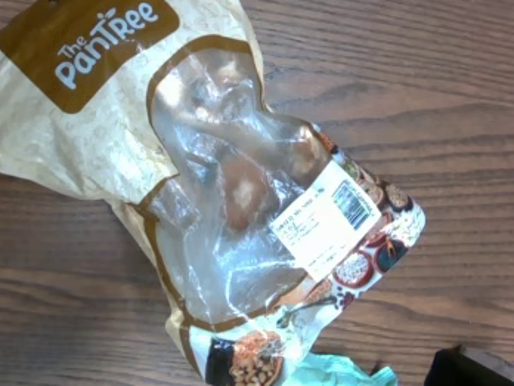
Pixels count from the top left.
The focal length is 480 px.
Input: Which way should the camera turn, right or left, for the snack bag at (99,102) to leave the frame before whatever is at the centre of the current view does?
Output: Right.
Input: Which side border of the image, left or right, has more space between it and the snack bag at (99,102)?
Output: Right.
